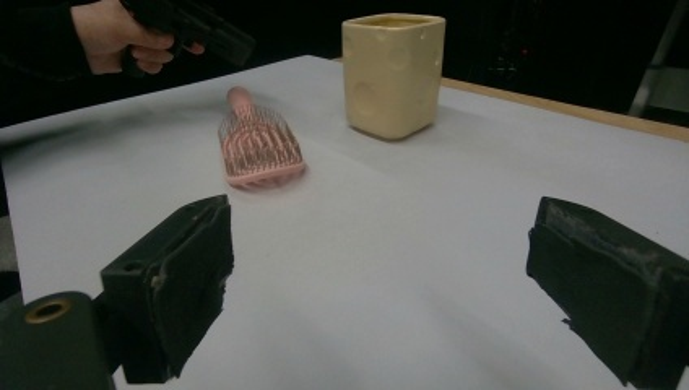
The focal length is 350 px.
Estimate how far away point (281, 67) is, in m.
0.641
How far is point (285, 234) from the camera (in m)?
0.254
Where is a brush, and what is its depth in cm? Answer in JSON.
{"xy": [255, 147], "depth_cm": 33.7}
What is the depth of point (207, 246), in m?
0.079
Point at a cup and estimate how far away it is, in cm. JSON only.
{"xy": [395, 73], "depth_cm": 32.1}
